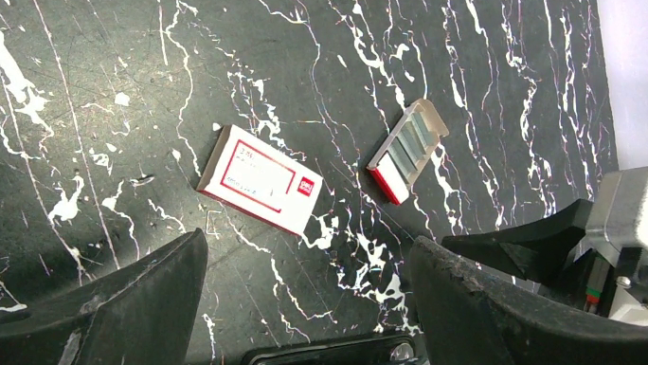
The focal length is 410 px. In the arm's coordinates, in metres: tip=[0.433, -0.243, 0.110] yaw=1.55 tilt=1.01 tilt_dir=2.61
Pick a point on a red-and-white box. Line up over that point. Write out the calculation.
Red-and-white box: pixel (252, 178)
Spot straight below the gripper: (201, 219)
Gap right in the image ≈ 0.025 m
Gap up in the image ≈ 0.023 m
Image right, in the arm's axes = (cos(yaw), sin(yaw)) = (cos(1.55), sin(1.55)) = (0.021, 1.000)
Image up, in the arm's axes = (-sin(yaw), cos(yaw)) = (-1.000, 0.021)
Move = gap right × image right + gap up × image up = 0.025 × (0.021, 1.000) + 0.023 × (-1.000, 0.021) = (-0.022, 0.025) m
Target = tip + move = (0.433, -0.243) + (-0.022, 0.025) = (0.411, -0.218) m
Length of the move = √((-0.022)² + 0.025²) = 0.033 m
Lined up to begin with (within 0.02 m)? 0.033 ≥ 0.02, so no
